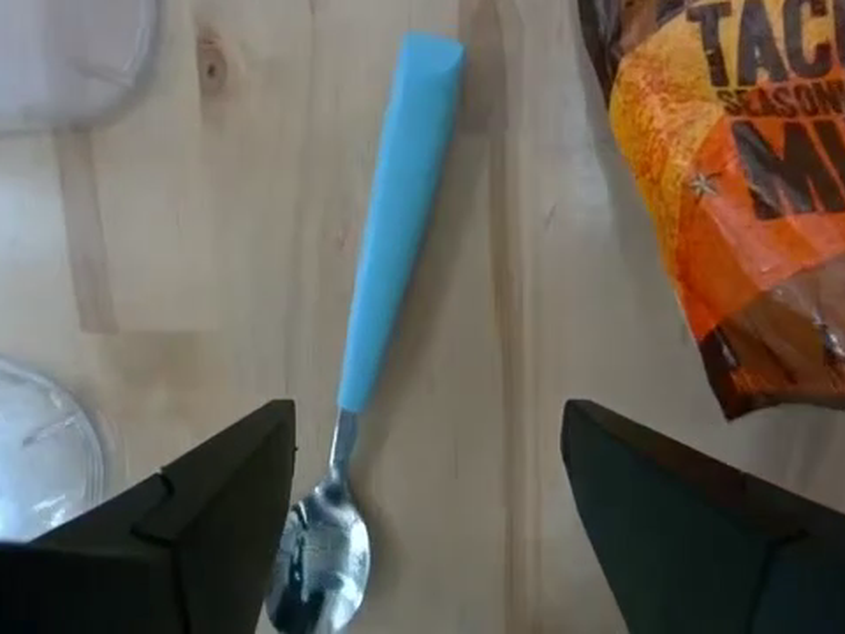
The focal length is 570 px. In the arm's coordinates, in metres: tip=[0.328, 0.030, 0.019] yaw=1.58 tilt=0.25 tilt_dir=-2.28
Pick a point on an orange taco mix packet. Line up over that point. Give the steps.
Orange taco mix packet: at (780, 194)
Where the gripper would land: (447, 371)
Gap right in the picture ~ 0.061 m
Gap up in the picture ~ 0.042 m
Picture right, in the arm's axes = (cos(yaw), sin(yaw)) = (cos(1.58), sin(1.58)) = (-0.009, 1.000)
Picture up, in the arm's axes = (-sin(yaw), cos(yaw)) = (-1.000, -0.009)
Move = gap right * picture right + gap up * picture up = 0.061 * (-0.009, 1.000) + 0.042 * (-1.000, -0.009) = (-0.043, 0.061) m
Target = tip + move = (0.328, 0.030) + (-0.043, 0.061) = (0.285, 0.091) m
Length of the move = sqrt((-0.043)**2 + 0.061**2) = 0.075 m
Already lined up (within 0.02 m)? 0.075 >= 0.02, so no
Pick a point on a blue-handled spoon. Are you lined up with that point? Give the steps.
Blue-handled spoon: at (384, 300)
Where the gripper would land: (447, 371)
Gap right in the picture ~ -0.015 m
Gap up in the picture ~ 0.019 m
Picture right, in the arm's axes = (cos(yaw), sin(yaw)) = (cos(1.58), sin(1.58)) = (-0.009, 1.000)
Picture up, in the arm's axes = (-sin(yaw), cos(yaw)) = (-1.000, -0.009)
Move = gap right * picture right + gap up * picture up = -0.015 * (-0.009, 1.000) + 0.019 * (-1.000, -0.009) = (-0.019, -0.015) m
Target = tip + move = (0.328, 0.030) + (-0.019, -0.015) = (0.309, 0.015) m
Length of the move = sqrt((-0.019)**2 + (-0.015)**2) = 0.024 m
Lined up (within 0.02 m)? 0.024 >= 0.02, so no
